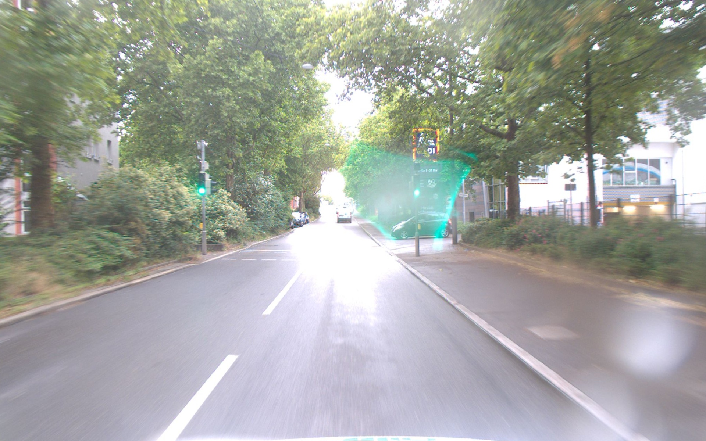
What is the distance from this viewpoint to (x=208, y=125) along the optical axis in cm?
2893

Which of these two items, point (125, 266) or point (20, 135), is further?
point (125, 266)

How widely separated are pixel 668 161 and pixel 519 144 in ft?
110

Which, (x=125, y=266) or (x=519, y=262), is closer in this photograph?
(x=125, y=266)

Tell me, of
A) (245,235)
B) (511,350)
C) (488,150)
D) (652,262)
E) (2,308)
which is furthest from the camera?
(245,235)

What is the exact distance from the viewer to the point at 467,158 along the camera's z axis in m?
23.5

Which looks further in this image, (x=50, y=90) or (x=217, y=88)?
(x=217, y=88)

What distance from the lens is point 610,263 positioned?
42.0 ft

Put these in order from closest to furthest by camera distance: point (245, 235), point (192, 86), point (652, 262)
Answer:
point (652, 262)
point (192, 86)
point (245, 235)

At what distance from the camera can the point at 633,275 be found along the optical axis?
39.1 ft

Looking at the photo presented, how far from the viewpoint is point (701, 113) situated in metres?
8.14

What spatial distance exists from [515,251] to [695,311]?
11.4m

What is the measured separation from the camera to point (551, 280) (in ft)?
44.1

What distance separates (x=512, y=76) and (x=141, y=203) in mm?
9418

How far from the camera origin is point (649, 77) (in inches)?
646

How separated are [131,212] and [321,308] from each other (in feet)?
22.0

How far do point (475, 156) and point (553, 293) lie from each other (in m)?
12.5

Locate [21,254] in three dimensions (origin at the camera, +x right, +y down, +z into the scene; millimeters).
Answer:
(-6015, 633, 10586)

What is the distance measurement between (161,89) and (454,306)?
102 ft

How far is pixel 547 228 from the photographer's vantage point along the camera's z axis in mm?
19133

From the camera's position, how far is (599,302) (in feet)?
32.4

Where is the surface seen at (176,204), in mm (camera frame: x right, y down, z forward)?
(-5399, -358, 17575)

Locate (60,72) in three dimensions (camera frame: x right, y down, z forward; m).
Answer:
(-4.84, -2.24, 9.65)
